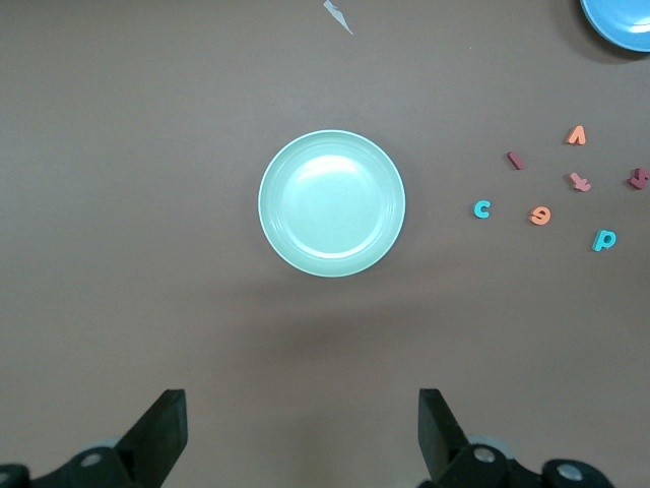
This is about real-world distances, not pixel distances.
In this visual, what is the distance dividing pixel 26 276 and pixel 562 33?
2.705 ft

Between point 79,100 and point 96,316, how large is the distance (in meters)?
0.309

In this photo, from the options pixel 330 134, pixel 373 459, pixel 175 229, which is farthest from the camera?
pixel 373 459

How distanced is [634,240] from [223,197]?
1.939 feet

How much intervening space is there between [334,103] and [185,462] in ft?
1.948

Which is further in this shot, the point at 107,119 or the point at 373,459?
the point at 373,459

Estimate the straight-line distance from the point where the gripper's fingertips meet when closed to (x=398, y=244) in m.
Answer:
0.421

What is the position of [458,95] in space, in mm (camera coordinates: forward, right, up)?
(532, 177, 208)

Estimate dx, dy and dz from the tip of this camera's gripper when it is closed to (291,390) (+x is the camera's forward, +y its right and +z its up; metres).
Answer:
(0.437, -0.045, -0.155)

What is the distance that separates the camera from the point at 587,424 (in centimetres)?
60.9

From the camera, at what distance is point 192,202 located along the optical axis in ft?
1.826

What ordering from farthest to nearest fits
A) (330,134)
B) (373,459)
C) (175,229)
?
(373,459), (175,229), (330,134)

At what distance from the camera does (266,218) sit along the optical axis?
53.6 cm

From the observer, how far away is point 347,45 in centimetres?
52.2

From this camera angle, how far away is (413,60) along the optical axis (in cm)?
52.5

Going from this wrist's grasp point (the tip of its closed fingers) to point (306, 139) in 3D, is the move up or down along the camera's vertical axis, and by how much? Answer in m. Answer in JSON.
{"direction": "up", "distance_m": 0.206}

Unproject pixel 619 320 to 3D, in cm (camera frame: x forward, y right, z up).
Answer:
(58.1, 43.3, -10.8)

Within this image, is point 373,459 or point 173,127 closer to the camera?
point 173,127

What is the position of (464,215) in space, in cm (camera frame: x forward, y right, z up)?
(55.7, 19.3, 4.7)

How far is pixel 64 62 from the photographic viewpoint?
1.730 ft

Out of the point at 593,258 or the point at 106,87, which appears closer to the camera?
the point at 106,87

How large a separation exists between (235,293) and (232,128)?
0.233 meters

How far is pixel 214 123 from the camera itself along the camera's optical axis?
0.539 m

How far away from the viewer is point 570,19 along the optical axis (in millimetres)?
516

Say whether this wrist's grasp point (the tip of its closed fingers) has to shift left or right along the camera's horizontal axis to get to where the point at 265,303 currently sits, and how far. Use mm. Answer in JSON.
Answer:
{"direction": "left", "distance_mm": 82}

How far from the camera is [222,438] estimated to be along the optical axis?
61.5cm

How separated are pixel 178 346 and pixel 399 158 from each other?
426mm
